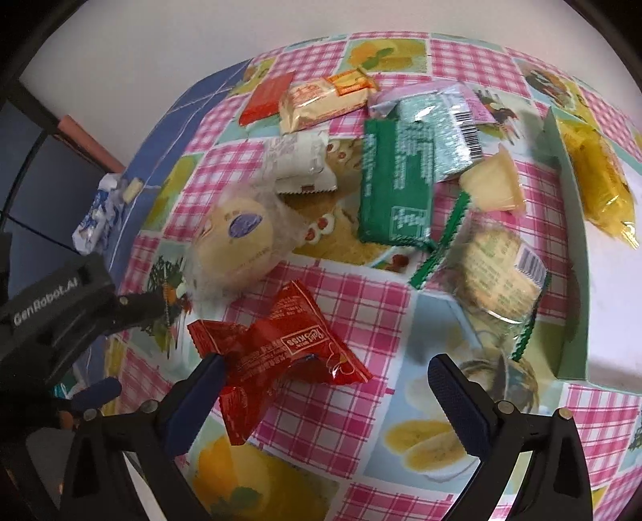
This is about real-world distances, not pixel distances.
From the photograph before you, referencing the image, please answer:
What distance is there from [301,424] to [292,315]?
2.78 inches

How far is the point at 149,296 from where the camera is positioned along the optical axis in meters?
0.12

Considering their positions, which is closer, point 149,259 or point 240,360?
point 240,360

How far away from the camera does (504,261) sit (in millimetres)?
102

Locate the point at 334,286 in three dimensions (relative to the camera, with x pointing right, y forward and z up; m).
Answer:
(0.006, 0.150, -0.003)

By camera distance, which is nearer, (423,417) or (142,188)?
(423,417)

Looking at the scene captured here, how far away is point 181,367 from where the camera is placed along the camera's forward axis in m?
0.17

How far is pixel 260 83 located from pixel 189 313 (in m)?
0.33

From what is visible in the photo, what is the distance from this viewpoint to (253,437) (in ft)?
0.44

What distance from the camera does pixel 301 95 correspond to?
6.58 inches

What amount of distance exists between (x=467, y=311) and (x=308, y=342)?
89 millimetres

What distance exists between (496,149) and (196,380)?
241mm

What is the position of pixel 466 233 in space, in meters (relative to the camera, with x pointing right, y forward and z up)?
(0.073, 0.111, 0.025)

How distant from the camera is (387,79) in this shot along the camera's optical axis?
197mm

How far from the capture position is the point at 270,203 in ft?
0.42

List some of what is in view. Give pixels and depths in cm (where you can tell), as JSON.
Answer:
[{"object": "crumpled red candy wrapper", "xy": [280, 348], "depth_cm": 9.6}, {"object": "silver-green packet", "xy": [437, 132]}, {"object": "clear-wrapped cracker pack", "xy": [501, 268]}, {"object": "wrapped bun", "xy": [237, 244], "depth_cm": 11.8}, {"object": "pale green box", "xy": [569, 224]}, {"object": "long green packet", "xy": [395, 184], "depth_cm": 11.9}]

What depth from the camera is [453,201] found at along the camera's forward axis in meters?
0.14
